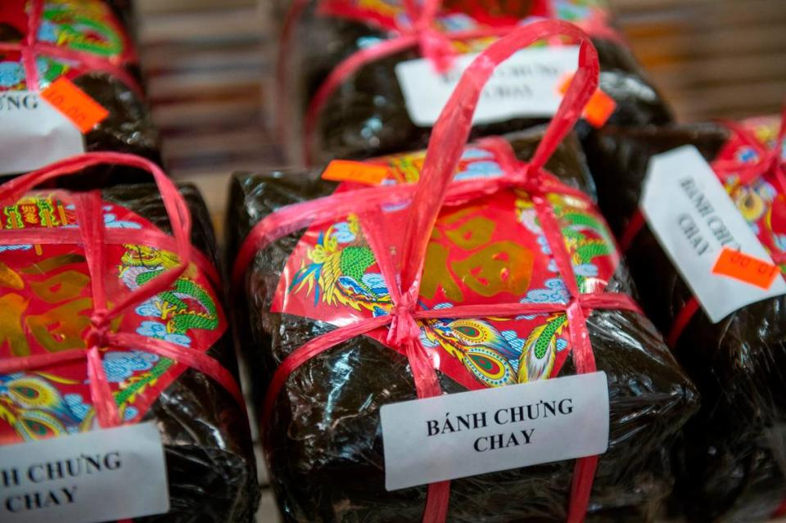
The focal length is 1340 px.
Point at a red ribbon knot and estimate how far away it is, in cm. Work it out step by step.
Location: (403, 322)
Endpoints: (399, 345), (408, 292)
Apparent size = √((408 - 399)² + (345 - 292)²) = 54 px
Physical size ≈ 1.8 cm
Distance = focal length · physical size / apparent size = 1340 · 1.8 / 54 = 44.7 cm
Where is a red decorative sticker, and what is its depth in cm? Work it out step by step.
Location: (458, 275)
Endpoints: (284, 270), (608, 280)
Apparent size = √((608 - 284)² + (280 - 270)²) = 324 px
Physical size ≈ 11.6 cm
Distance = focal length · physical size / apparent size = 1340 · 11.6 / 324 = 48.0 cm
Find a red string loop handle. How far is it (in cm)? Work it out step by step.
Location: (463, 123)
Endpoints: (401, 283), (573, 25)
Apparent size = √((573 - 401)² + (283 - 25)²) = 310 px
Physical size ≈ 10.4 cm
Distance = focal length · physical size / apparent size = 1340 · 10.4 / 310 = 45.0 cm
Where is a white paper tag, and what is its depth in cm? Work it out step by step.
Location: (494, 430)
Endpoints: (385, 449), (607, 408)
Apparent size = √((607 - 385)² + (449 - 408)²) = 226 px
Physical size ≈ 7.6 cm
Distance = focal length · physical size / apparent size = 1340 · 7.6 / 226 = 45.1 cm
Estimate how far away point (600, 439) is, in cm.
45.9
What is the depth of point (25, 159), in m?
0.514
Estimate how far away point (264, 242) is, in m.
0.491
